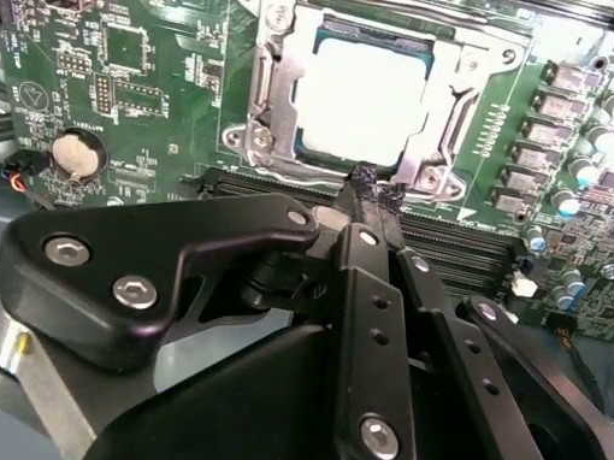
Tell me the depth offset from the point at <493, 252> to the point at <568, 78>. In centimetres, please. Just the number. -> -4.8
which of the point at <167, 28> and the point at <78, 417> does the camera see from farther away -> point at <167, 28>
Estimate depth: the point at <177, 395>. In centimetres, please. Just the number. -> 6.5
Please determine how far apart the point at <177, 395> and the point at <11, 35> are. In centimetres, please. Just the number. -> 18.6
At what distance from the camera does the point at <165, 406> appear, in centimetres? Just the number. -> 6.3
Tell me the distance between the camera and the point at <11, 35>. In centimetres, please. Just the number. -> 18.9
